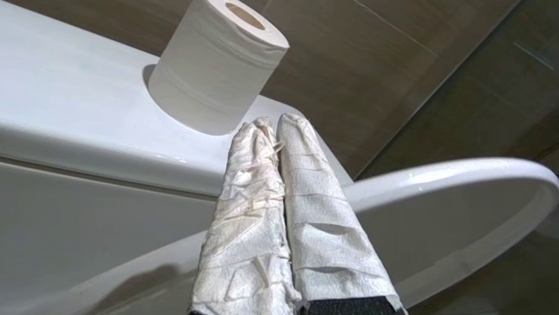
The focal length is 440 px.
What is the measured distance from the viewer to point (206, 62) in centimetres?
33.5

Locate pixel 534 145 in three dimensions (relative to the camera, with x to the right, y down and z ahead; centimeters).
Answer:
(34.8, -1.7, 64.1)

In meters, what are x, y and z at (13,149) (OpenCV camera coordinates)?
(-0.170, -0.005, 0.265)

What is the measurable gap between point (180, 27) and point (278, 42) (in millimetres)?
79

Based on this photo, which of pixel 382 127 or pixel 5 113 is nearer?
pixel 5 113

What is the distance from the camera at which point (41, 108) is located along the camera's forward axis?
27.5cm

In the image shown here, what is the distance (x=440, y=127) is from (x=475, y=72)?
3.77 inches

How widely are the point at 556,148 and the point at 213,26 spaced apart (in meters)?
0.52

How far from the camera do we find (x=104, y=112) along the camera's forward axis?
0.31m

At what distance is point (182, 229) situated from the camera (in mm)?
426

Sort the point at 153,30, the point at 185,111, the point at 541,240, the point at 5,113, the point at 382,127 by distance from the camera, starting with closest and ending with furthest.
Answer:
the point at 5,113 → the point at 185,111 → the point at 153,30 → the point at 541,240 → the point at 382,127

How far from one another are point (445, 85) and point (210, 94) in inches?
20.03

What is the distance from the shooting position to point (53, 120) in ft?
0.90

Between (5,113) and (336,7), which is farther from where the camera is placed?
(336,7)

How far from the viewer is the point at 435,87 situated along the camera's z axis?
0.76 m

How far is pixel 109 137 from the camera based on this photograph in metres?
0.30

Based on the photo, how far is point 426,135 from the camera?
2.434 feet

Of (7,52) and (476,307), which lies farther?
(476,307)

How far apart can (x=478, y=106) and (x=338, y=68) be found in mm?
222

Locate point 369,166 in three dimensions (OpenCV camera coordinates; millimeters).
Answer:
(159, 17, 818)

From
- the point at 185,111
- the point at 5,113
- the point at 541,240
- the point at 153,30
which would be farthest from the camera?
the point at 541,240

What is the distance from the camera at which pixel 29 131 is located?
0.26m

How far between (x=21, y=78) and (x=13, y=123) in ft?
0.16
